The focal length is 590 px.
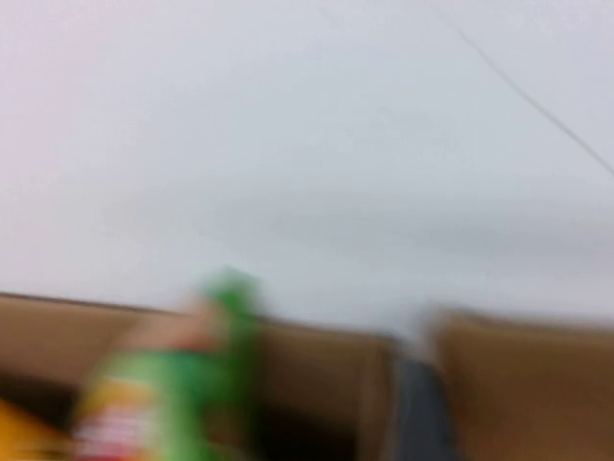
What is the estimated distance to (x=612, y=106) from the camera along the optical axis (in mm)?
208

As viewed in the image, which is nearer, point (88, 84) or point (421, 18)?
point (421, 18)

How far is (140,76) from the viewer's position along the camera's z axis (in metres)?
0.25

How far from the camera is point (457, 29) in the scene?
20.7 centimetres

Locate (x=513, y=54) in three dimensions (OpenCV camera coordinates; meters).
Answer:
(0.073, -0.062, 0.210)

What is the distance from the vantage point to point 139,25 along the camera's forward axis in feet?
0.77

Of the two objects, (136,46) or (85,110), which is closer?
(136,46)

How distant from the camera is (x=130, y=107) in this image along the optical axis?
260 millimetres

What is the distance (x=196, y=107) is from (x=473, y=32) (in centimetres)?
11.5

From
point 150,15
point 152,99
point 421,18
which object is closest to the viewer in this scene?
point 421,18

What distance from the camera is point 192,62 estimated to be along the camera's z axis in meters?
0.24

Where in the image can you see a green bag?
[191,385]

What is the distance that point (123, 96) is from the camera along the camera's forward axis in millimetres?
258

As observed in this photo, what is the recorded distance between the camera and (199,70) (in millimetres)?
241

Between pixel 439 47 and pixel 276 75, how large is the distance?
0.06 meters

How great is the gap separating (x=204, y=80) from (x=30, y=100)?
0.285 feet

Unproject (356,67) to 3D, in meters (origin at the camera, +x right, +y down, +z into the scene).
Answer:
(0.019, -0.062, 0.225)

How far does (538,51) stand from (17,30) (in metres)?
0.21
